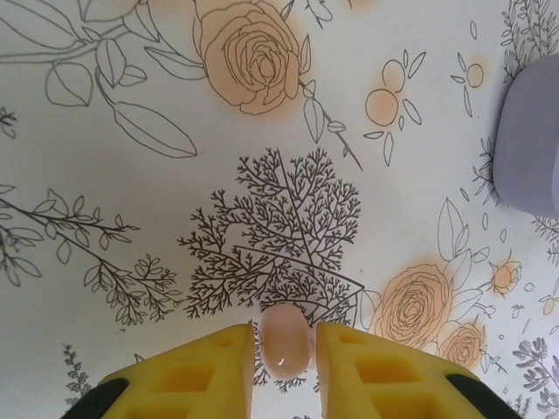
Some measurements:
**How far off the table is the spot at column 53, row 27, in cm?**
0.0

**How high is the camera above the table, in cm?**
8.6

